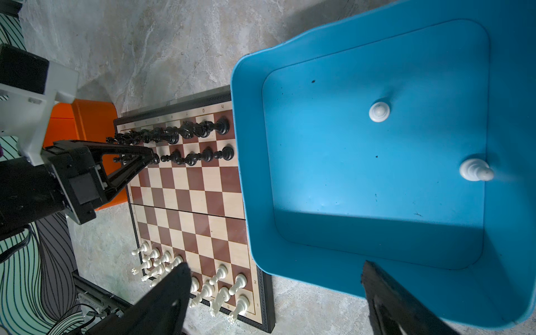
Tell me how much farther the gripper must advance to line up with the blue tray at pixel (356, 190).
Roughly 3.6 inches

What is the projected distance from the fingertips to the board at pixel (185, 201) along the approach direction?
Roughly 6.5 inches

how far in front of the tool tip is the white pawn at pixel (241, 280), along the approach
Roughly 3.7 inches

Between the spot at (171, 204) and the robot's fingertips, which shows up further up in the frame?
The spot at (171, 204)

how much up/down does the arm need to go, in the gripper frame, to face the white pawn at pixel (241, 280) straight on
Down by 5.8 inches

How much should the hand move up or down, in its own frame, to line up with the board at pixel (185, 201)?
Down by 3.3 inches

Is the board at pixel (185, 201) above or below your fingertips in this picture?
Above

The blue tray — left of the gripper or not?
No

